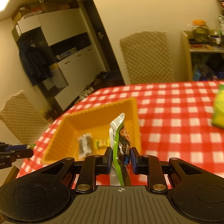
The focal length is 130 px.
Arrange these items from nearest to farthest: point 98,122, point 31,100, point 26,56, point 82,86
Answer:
point 98,122, point 26,56, point 31,100, point 82,86

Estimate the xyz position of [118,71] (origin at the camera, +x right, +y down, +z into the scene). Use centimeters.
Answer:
(15.5, -100.8, 310.8)

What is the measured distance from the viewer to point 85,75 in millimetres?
2705

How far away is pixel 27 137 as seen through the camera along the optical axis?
1.177 metres

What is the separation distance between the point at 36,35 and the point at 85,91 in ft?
5.090

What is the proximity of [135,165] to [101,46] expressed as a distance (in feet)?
11.044

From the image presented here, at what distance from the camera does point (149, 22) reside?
934 millimetres

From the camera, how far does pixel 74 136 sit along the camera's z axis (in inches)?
17.59

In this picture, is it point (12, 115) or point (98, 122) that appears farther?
point (12, 115)

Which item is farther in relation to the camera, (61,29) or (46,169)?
(61,29)

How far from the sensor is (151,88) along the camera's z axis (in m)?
0.511

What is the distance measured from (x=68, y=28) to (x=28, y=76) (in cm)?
126.7

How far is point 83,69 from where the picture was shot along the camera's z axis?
8.631ft

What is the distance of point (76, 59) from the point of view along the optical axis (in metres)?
2.446

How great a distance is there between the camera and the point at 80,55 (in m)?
2.533

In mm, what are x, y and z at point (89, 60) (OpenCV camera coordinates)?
(-528, -1181, 2784)

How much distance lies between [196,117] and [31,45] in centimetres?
266.4

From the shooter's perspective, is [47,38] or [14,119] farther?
[47,38]

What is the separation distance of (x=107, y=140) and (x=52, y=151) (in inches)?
6.62

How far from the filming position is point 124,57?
42.01 inches

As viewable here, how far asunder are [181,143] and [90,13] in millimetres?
3397

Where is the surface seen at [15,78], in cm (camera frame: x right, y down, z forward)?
(-163.8, -58.1, 168.0)

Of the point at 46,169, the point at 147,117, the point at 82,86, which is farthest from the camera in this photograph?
the point at 82,86
